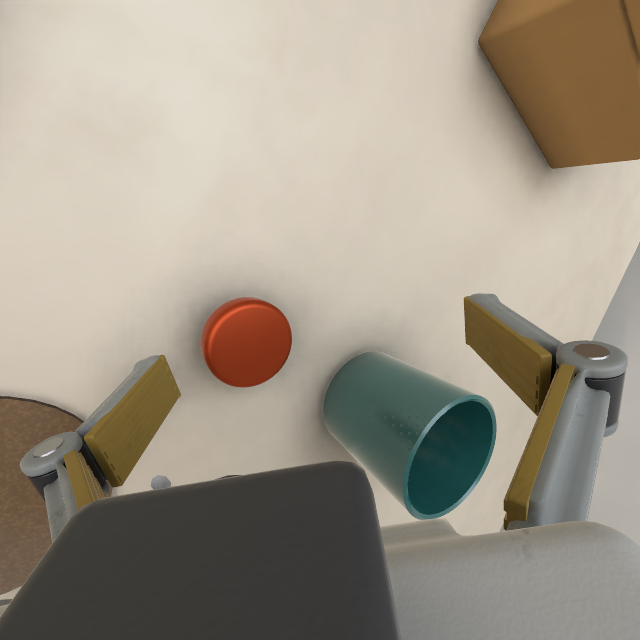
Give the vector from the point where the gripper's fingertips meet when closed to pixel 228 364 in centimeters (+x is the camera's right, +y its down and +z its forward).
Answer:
(-4.7, 1.1, 2.0)

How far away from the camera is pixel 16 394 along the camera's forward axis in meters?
0.18

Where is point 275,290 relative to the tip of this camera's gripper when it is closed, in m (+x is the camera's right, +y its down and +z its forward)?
(-0.027, -0.033, 0.062)

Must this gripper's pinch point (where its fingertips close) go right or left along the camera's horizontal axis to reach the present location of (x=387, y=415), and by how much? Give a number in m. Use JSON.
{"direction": "right", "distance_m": 0.045}

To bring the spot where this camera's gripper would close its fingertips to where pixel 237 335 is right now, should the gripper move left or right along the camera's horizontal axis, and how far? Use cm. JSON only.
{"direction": "left", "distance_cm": 4.2}

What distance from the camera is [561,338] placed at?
1.521ft

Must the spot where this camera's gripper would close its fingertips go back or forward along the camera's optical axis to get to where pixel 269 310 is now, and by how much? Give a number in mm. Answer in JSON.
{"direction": "forward", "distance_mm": 25}

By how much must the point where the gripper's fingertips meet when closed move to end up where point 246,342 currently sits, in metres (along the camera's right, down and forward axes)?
(-0.038, -0.001, 0.022)

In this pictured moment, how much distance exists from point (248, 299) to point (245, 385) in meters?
0.05

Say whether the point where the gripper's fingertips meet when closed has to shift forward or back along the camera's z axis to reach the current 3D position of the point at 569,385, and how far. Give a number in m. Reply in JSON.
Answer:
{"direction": "back", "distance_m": 0.077}

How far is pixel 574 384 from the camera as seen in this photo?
0.310 ft

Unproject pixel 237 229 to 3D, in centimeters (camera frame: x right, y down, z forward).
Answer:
(-5.0, -5.5, 21.2)

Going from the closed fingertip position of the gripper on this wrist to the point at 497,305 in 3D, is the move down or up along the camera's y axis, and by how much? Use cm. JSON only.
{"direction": "up", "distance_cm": 1.9}

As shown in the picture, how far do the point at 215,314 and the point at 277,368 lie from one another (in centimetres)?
4.9

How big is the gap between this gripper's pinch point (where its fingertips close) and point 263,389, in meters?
0.09

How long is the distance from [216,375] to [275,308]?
0.160 feet

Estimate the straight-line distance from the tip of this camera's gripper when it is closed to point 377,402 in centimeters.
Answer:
8.2

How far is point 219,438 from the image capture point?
24.0 centimetres

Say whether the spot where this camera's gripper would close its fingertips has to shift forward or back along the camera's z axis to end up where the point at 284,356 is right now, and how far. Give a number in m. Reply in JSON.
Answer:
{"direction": "forward", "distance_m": 0.037}

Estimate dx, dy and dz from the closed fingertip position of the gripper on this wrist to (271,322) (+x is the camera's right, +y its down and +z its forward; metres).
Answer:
(-0.025, -0.012, 0.027)
